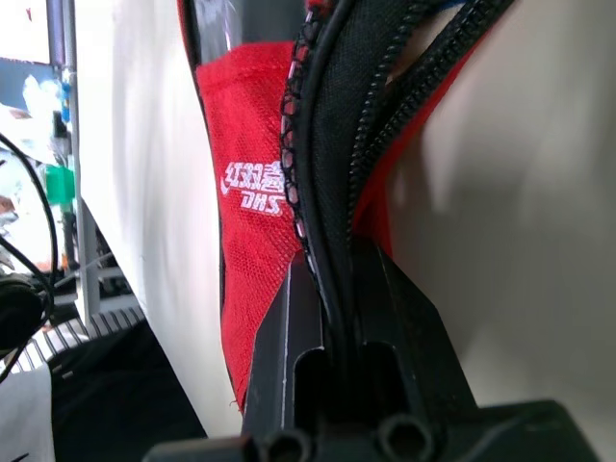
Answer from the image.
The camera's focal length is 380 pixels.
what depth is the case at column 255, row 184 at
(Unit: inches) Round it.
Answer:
5
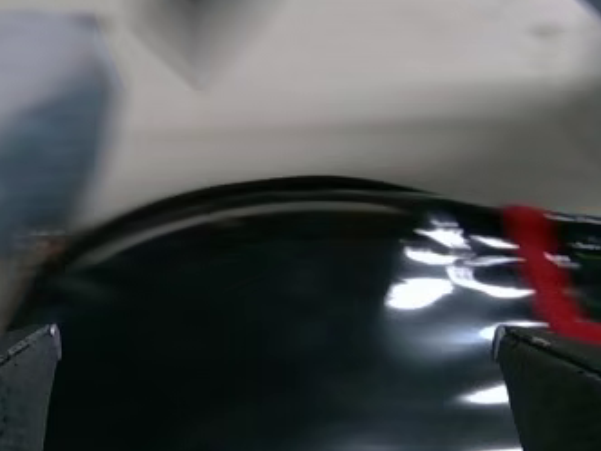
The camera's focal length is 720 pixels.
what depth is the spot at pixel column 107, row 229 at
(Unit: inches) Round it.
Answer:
8
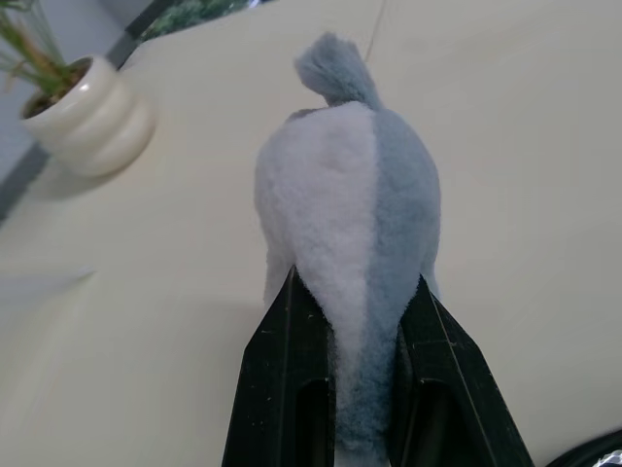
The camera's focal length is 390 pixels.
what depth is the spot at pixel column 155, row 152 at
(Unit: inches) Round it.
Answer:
14
